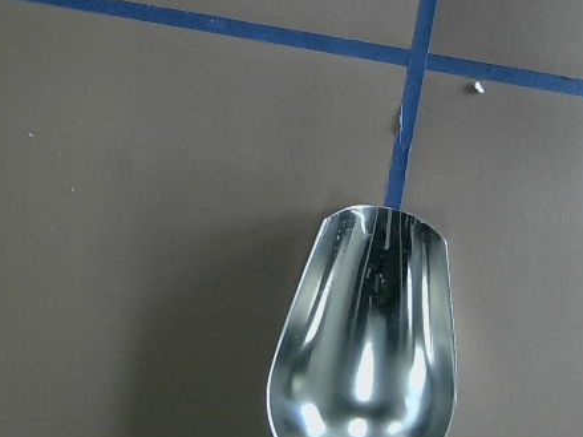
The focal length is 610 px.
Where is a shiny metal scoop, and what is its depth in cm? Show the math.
Position in the image: (361, 376)
Edge pixels: (275, 357), (454, 357)
Size in pixels = 454 - 275 = 179 px
Actual size: about 9.7 cm
Depth = focal length * actual size / size in pixels = 610 * 9.7 / 179 = 33.1 cm
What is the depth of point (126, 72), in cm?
35.9
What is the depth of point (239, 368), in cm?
35.4
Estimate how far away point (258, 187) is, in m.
0.358
